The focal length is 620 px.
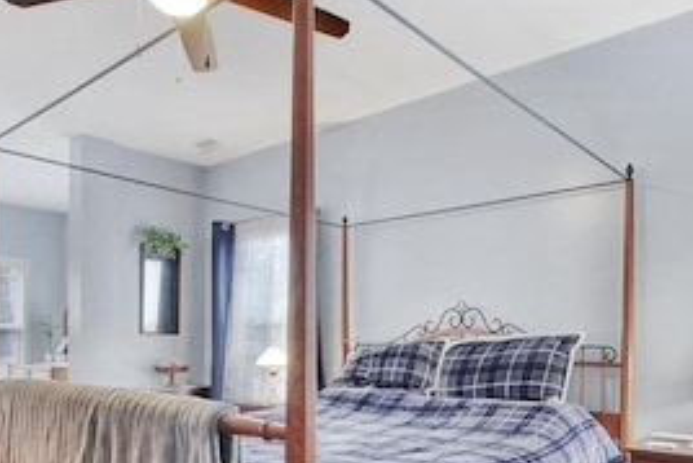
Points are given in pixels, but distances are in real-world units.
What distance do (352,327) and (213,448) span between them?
291 centimetres

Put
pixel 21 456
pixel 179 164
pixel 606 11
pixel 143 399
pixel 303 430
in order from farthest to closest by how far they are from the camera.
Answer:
pixel 179 164
pixel 606 11
pixel 21 456
pixel 143 399
pixel 303 430

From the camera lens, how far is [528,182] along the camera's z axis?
350 cm

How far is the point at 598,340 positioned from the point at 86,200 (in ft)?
12.9

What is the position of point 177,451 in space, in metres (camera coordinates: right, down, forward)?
(-0.41, 0.54, 1.47)

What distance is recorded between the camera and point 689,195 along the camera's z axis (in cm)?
286

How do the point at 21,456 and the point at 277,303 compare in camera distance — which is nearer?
the point at 21,456

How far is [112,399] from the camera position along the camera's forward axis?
1746 millimetres

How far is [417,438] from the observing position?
2422mm

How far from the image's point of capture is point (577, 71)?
11.2ft

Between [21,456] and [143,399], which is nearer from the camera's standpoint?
[143,399]

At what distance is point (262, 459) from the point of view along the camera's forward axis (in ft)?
6.85

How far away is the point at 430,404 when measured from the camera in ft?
9.50

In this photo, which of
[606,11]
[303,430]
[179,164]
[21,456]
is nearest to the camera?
[303,430]

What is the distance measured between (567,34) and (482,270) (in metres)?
1.29

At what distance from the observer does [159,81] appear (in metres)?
4.14

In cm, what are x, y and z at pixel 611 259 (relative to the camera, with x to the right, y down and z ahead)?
(137, 17, 308)

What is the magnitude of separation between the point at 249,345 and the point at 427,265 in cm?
185

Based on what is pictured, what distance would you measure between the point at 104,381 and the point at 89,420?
3250 mm

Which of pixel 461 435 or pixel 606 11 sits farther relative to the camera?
pixel 606 11

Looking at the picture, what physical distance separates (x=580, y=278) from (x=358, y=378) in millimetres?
1355

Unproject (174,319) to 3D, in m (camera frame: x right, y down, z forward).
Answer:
(-1.46, 0.82, 5.47)

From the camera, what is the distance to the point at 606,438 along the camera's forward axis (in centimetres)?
264
